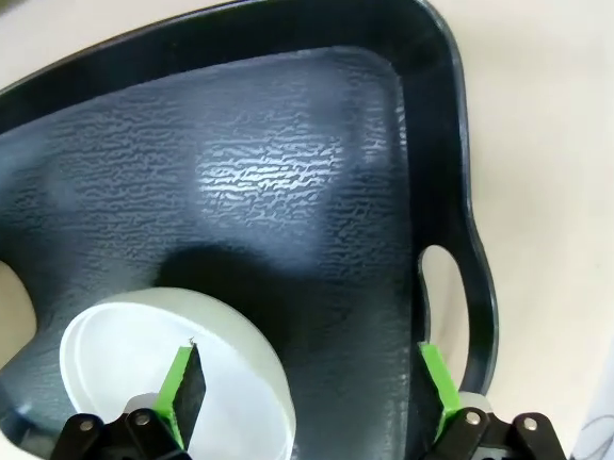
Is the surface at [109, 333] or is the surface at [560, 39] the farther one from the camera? The more distant is the surface at [109, 333].
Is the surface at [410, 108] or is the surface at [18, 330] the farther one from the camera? The more distant is the surface at [18, 330].
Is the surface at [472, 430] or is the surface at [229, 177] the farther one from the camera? The more distant is the surface at [229, 177].
